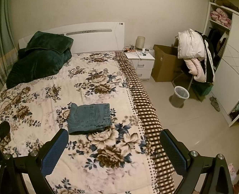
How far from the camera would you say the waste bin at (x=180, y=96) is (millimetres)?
about 1317 millimetres
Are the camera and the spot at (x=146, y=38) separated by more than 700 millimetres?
yes
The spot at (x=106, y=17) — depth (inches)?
about 49.6 inches
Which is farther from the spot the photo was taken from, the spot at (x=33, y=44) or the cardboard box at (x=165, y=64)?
the cardboard box at (x=165, y=64)
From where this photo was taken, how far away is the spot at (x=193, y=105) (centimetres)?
about 152.6 centimetres
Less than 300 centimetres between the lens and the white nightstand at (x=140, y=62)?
yes
